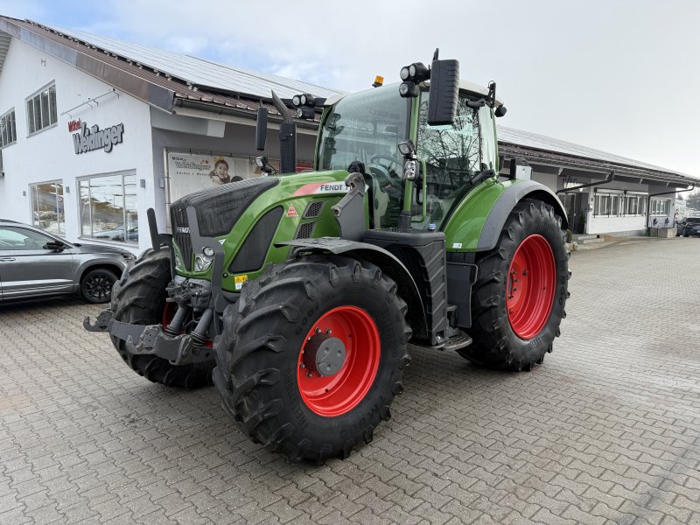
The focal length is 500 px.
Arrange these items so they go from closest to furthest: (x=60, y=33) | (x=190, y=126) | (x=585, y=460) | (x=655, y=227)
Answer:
1. (x=585, y=460)
2. (x=190, y=126)
3. (x=60, y=33)
4. (x=655, y=227)

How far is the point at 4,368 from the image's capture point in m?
4.95

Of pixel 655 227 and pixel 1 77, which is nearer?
pixel 1 77

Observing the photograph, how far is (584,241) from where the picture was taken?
20531 mm

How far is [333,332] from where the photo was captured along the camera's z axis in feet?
10.3

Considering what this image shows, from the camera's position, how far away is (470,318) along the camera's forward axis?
3.95m

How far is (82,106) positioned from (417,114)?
10180 millimetres

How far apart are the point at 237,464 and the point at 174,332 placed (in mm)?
966

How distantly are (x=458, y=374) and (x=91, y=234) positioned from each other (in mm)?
10261

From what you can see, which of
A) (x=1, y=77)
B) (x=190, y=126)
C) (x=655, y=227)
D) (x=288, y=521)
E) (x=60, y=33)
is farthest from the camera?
(x=655, y=227)

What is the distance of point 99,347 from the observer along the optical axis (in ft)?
18.5

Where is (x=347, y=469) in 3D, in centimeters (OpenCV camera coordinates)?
(-1, 124, 297)

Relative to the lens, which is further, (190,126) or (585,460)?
(190,126)

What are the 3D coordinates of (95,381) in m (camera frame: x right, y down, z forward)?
(-2.32, 1.09, 4.52)

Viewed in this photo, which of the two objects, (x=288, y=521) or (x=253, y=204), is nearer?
(x=288, y=521)

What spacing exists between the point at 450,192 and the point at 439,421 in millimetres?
1904

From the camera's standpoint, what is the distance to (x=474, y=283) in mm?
4012

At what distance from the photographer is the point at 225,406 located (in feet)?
8.95

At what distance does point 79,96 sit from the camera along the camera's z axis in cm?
1152

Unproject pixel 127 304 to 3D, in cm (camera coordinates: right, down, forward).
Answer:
(-164, 31, 365)

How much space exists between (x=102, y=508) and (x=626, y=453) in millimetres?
3096

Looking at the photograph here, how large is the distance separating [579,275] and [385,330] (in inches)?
392

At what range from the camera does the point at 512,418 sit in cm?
364
